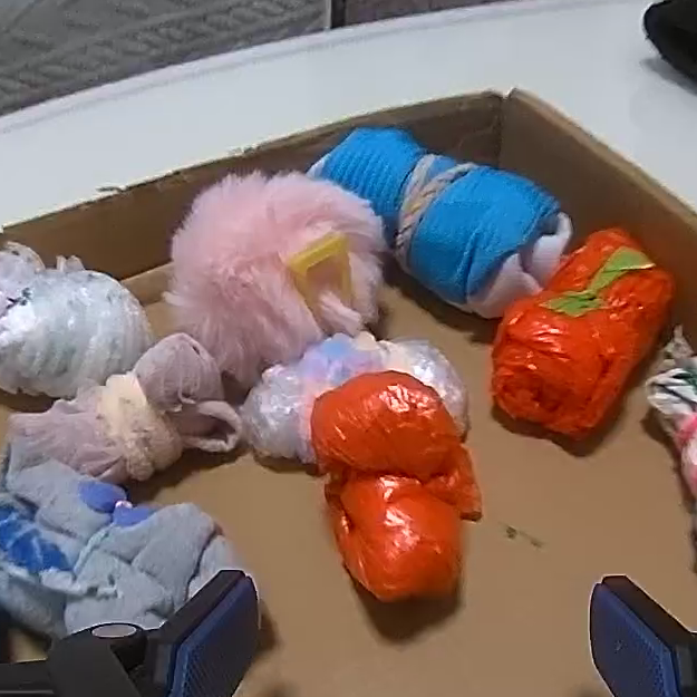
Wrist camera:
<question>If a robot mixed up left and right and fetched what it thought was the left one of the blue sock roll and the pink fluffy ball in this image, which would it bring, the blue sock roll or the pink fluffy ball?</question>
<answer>The blue sock roll.</answer>
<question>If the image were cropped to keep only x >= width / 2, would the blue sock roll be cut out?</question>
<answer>No.</answer>
